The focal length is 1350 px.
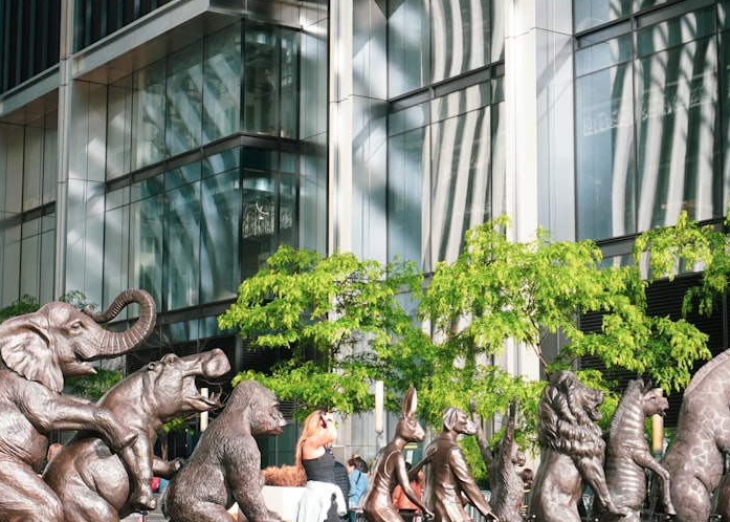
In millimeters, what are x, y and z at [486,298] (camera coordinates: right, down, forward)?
(2018, 618, 22347)

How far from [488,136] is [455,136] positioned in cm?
141

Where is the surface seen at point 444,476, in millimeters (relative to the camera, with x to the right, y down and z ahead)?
(724, 1959, 12208)

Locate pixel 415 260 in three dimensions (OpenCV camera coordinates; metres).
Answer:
(1.30, -0.01, 34.78)

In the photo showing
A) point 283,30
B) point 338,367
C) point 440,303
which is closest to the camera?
point 440,303

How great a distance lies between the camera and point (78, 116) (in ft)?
153

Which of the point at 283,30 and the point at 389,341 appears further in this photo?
the point at 283,30

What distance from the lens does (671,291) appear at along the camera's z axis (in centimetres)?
2676

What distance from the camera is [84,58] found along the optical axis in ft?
150

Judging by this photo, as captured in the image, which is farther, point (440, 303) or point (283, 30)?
point (283, 30)

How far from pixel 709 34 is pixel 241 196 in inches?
661

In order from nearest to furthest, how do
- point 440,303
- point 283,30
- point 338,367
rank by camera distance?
1. point 440,303
2. point 338,367
3. point 283,30

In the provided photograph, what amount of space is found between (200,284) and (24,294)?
1275cm

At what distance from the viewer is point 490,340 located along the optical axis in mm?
21566

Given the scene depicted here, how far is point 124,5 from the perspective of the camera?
43.6 m

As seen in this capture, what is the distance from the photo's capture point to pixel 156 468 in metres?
11.0

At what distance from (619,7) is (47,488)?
2220cm

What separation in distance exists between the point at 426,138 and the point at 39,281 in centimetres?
2218

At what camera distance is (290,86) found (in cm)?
4025

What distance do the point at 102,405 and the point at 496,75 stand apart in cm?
2286

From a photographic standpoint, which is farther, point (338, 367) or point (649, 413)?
point (338, 367)

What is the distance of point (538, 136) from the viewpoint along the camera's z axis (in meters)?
30.6

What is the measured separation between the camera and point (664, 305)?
88.3 ft
